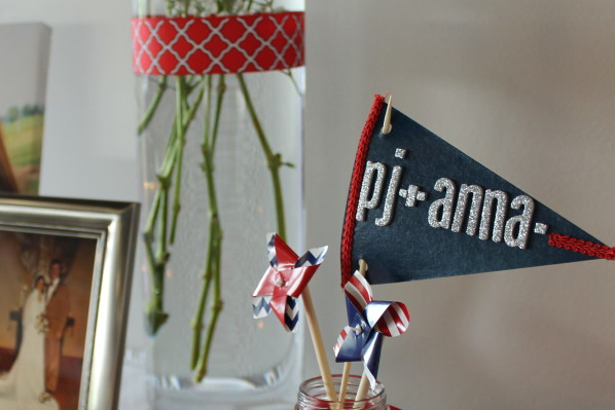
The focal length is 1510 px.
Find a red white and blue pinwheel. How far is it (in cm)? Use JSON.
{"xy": [368, 325], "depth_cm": 78.1}
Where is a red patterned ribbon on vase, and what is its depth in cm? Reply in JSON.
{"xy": [217, 44], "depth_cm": 96.4}
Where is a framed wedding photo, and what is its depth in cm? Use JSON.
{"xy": [28, 330], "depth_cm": 104.5}
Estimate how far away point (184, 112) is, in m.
1.010
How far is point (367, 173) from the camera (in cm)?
80.1
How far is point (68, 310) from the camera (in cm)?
103.2
